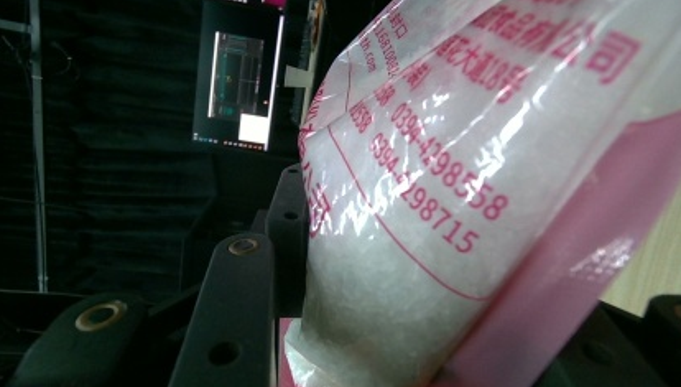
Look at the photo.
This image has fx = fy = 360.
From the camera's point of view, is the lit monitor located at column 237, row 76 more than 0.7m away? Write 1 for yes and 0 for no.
1
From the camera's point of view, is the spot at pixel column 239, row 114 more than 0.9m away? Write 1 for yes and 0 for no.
1
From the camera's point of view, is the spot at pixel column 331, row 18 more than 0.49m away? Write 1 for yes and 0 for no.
1
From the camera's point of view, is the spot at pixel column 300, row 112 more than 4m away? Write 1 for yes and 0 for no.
0
